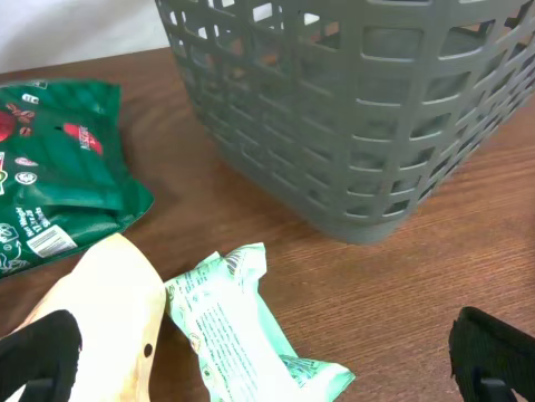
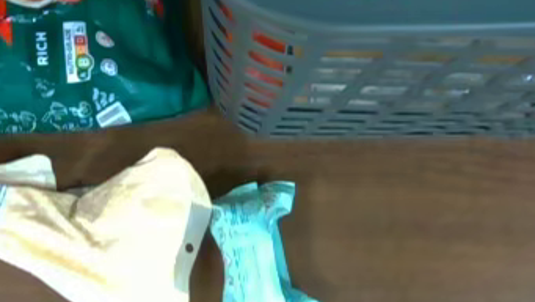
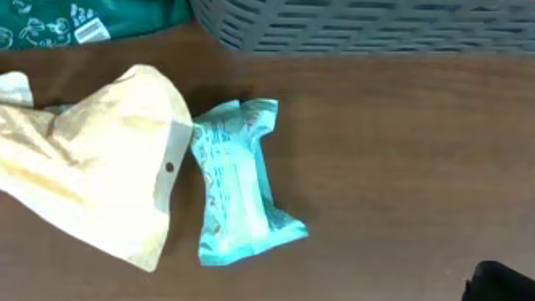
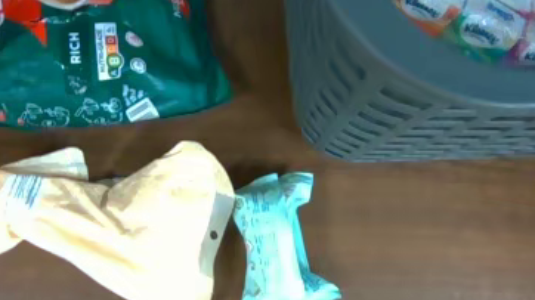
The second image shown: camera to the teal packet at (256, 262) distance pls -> About 371 mm.
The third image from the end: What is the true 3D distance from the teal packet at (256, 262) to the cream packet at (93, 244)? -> 122 mm
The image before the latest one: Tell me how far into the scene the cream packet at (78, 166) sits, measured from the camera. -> Depth: 372 mm.
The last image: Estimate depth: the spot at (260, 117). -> Depth: 449 mm.
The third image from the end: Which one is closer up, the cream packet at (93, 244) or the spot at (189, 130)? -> Pretty sure it's the cream packet at (93, 244).
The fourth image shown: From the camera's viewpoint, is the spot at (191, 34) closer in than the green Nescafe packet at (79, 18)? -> No.
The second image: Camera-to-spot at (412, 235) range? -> About 446 mm.
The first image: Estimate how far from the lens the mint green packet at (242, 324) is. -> Maybe 193 mm.
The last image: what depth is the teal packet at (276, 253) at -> 373 mm.
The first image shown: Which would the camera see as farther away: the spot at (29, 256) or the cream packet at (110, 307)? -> I'd go with the spot at (29, 256).
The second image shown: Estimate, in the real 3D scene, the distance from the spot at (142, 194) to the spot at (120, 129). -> That's roughly 77 mm.
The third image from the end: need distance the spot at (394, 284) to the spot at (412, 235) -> The distance is about 46 mm.
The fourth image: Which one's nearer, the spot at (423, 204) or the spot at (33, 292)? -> I'd say the spot at (33, 292).
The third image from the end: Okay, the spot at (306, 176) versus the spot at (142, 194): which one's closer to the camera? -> The spot at (142, 194), I think.
